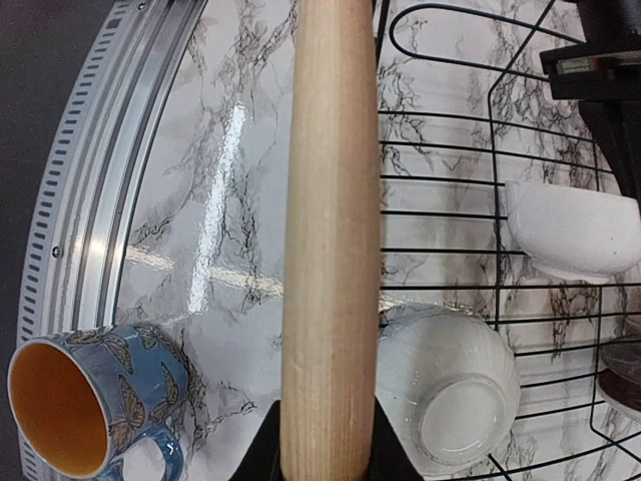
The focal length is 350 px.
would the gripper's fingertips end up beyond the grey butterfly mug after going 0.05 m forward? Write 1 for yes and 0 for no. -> 1
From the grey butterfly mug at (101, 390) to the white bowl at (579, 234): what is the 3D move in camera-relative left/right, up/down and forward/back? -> right: 0.247 m, then up: 0.080 m, then forward: 0.000 m
